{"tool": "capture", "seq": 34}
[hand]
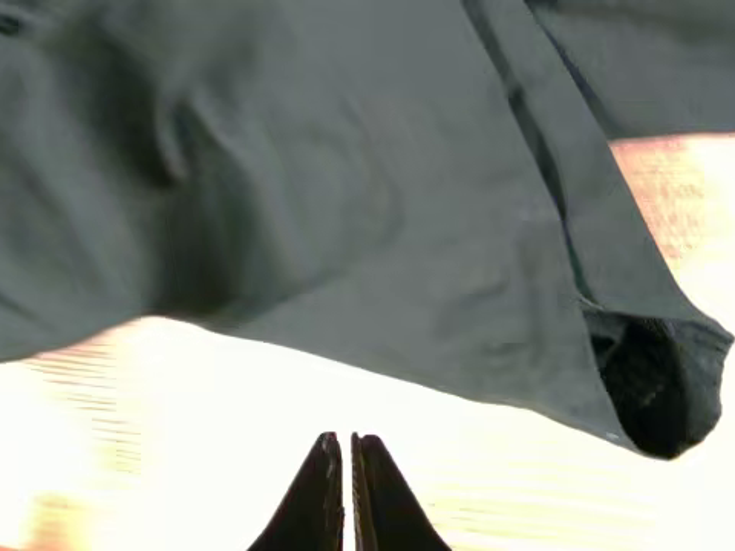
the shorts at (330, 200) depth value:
8.8 in
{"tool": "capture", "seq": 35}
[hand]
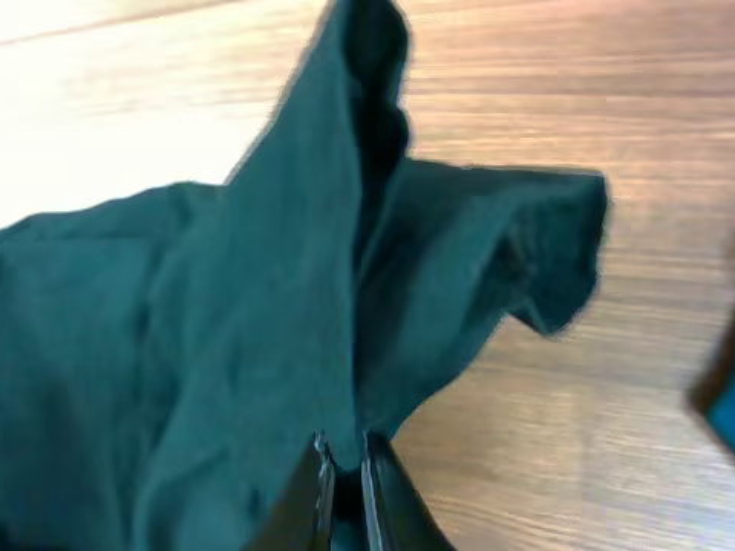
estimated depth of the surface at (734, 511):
8.8 in
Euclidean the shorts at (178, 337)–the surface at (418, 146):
7.7 in
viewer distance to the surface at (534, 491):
9.8 in
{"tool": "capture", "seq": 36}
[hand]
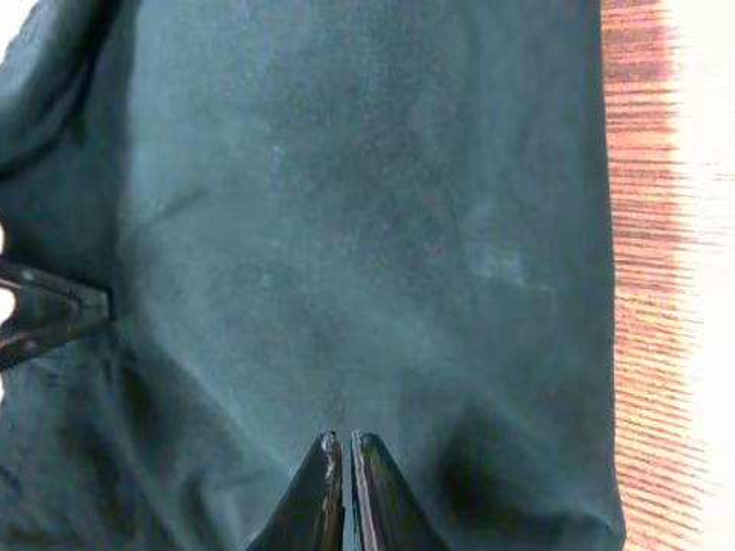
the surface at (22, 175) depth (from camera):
9.5 in
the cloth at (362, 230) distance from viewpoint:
6.3 in
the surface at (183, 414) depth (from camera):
7.8 in
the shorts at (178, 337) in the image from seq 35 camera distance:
12.4 in
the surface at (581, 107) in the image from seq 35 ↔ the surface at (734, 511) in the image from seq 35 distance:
8.7 in
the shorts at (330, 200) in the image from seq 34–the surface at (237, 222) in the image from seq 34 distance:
1.8 in
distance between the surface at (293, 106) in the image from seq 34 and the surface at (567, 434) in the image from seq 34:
7.8 in
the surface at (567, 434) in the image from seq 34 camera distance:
9.3 in
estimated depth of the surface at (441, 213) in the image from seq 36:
5.9 in
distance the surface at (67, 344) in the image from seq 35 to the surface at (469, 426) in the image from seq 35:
10.9 in
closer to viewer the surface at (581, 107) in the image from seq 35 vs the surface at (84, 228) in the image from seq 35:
The surface at (581, 107) in the image from seq 35
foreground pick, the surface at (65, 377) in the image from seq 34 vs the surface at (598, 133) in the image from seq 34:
The surface at (598, 133) in the image from seq 34
